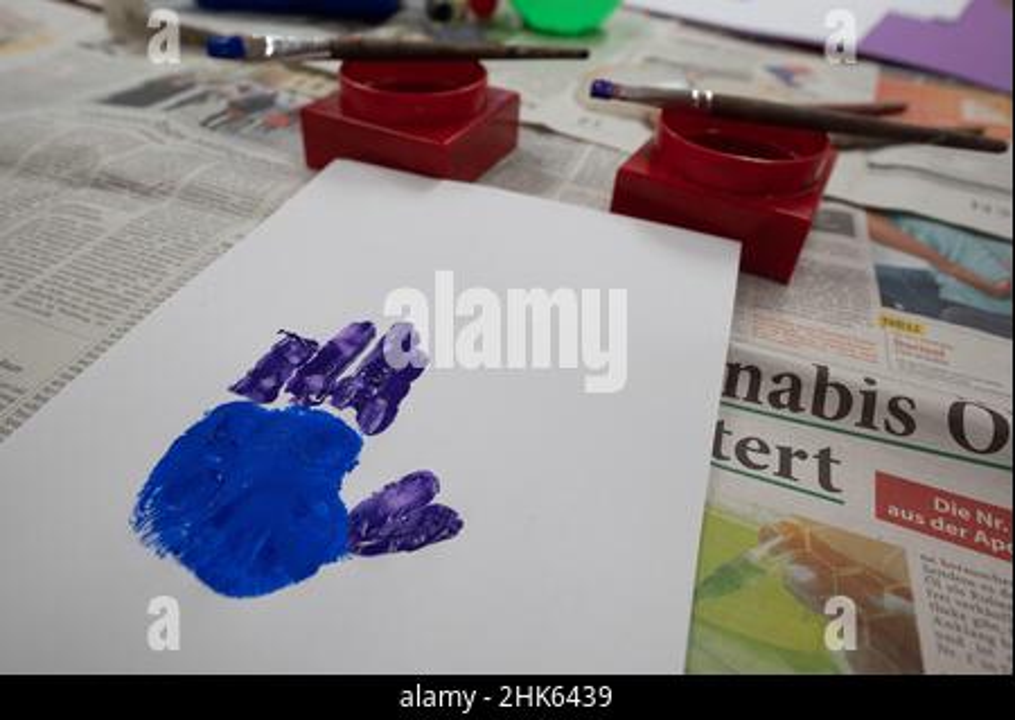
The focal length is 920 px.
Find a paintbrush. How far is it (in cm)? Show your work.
Location: (380, 48)
Edges: (208, 48), (587, 53)
Apparent size = √((587 - 208)² + (53 - 48)²) = 379 px
Actual size ≈ 19.9 cm
Distance from the camera = focal length × actual size / apparent size = 920 × 19.9 / 379 = 48.3 cm
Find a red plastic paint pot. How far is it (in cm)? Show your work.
Location: (413, 118)
Edges: (301, 116), (517, 120)
Apparent size = √((517 - 301)² + (120 - 116)²) = 216 px
Actual size ≈ 11.7 cm
Distance from the camera = focal length × actual size / apparent size = 920 × 11.7 / 216 = 49.8 cm
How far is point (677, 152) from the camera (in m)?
0.47
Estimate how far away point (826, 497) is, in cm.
36.9
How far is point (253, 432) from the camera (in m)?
0.36
